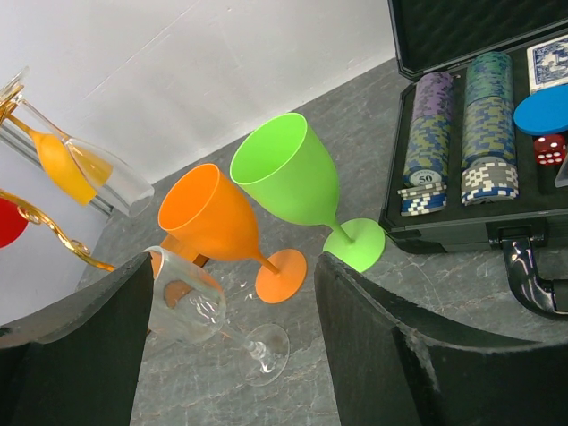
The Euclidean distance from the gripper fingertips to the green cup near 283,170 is 7 inches.
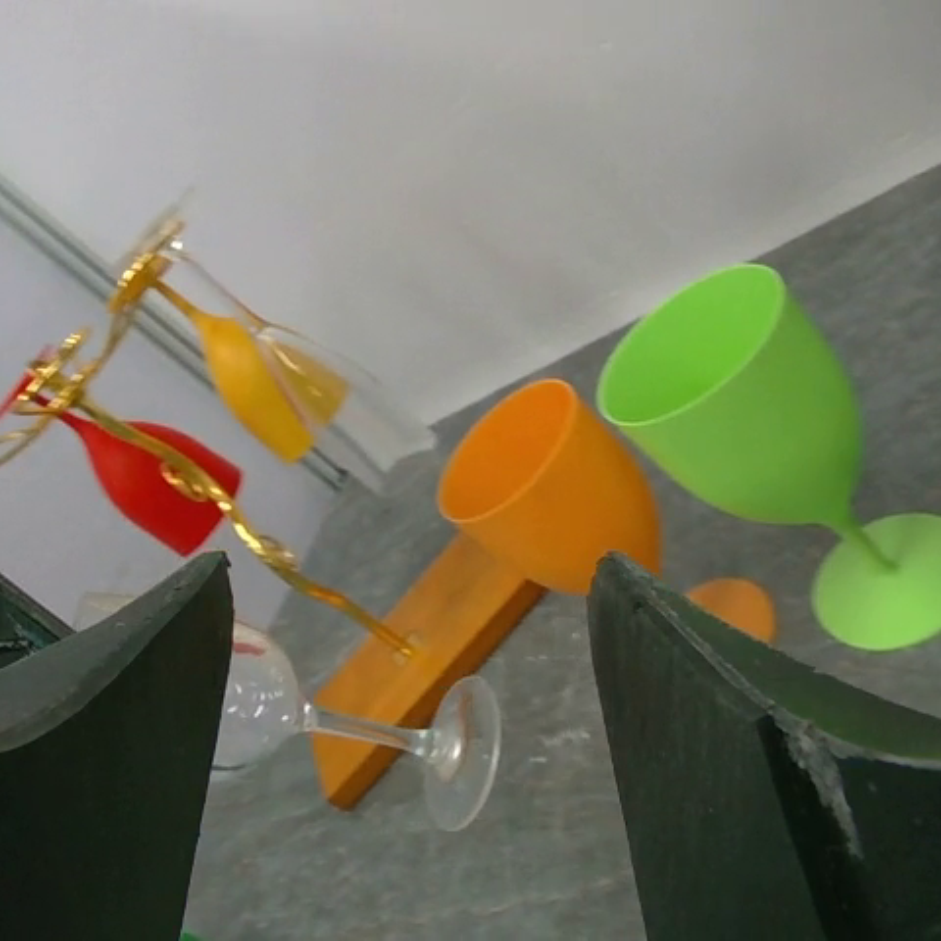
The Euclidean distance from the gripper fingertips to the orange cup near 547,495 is 8 inches.
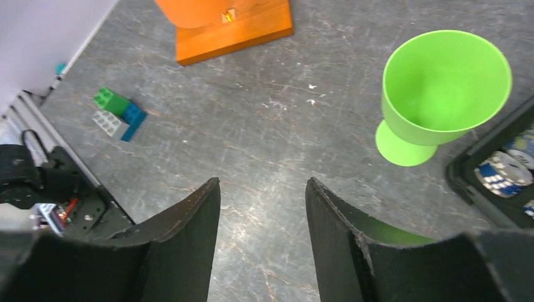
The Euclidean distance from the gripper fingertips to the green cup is 9 inches.
